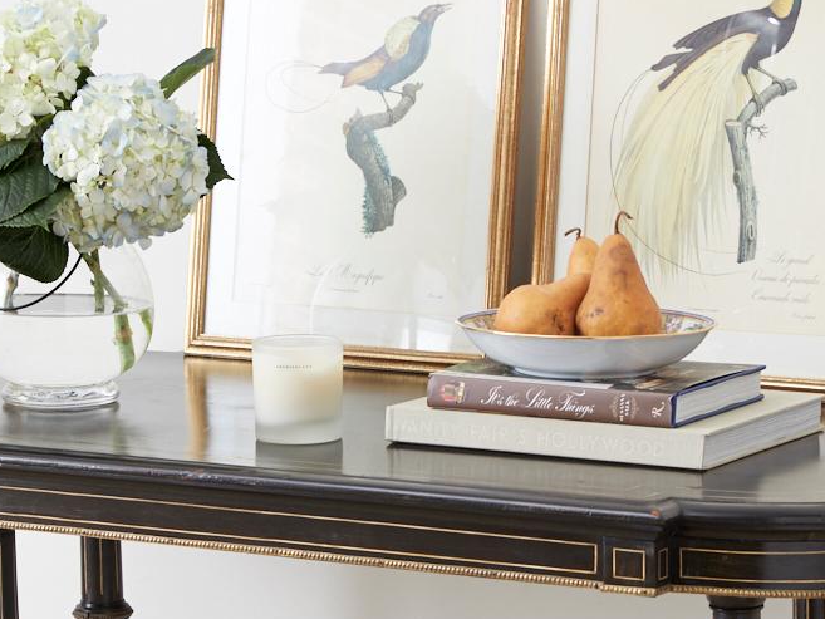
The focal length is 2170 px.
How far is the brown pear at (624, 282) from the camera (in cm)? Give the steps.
Edges: (616, 225), (616, 337)
Physical span ≈ 11.0 cm
Span in the image = 337 - 225 = 112 px
Depth = focal length * physical span / span in the image = 2170 * 11.0 / 112 = 213.1 cm
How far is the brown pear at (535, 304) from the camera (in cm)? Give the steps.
Edges: (498, 307), (580, 307)
Physical span ≈ 8.1 cm
Span in the image = 580 - 498 = 82 px
Depth = focal length * physical span / span in the image = 2170 * 8.1 / 82 = 214.4 cm
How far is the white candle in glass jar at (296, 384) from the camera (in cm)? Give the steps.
Edges: (296, 335), (296, 445)
Physical span ≈ 10.9 cm
Span in the image = 445 - 335 = 110 px
Depth = focal length * physical span / span in the image = 2170 * 10.9 / 110 = 215.0 cm
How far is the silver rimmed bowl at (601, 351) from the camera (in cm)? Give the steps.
Edges: (461, 330), (712, 331)
Physical span ≈ 24.4 cm
Span in the image = sqrt((712 - 461)^2 + (331 - 330)^2) = 251 px
Depth = focal length * physical span / span in the image = 2170 * 24.4 / 251 = 210.9 cm
